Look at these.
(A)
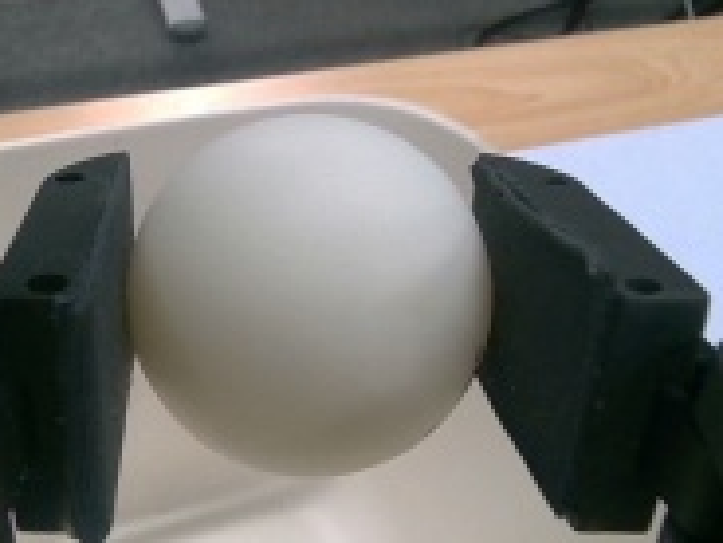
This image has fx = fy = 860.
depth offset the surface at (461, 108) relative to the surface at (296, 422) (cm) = 36.7
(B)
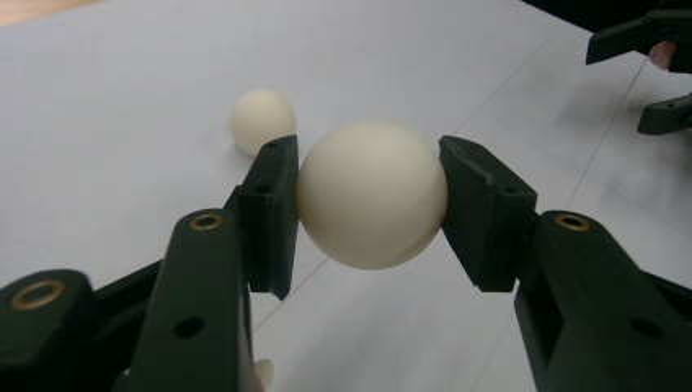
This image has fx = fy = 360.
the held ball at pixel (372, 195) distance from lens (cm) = 9.1
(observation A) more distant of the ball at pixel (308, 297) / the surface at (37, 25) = surface at (37, 25)
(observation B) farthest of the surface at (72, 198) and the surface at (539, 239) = surface at (72, 198)
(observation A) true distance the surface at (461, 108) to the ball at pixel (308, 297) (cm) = 38.3
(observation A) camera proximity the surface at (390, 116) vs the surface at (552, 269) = surface at (552, 269)
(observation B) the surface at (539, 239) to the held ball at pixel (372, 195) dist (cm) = 3.9
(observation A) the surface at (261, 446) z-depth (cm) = 10.0
